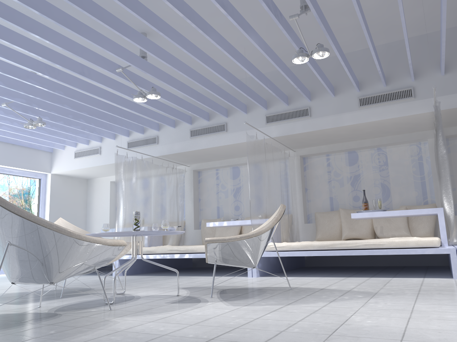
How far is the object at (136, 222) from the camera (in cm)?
344.3
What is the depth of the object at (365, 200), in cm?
532.0
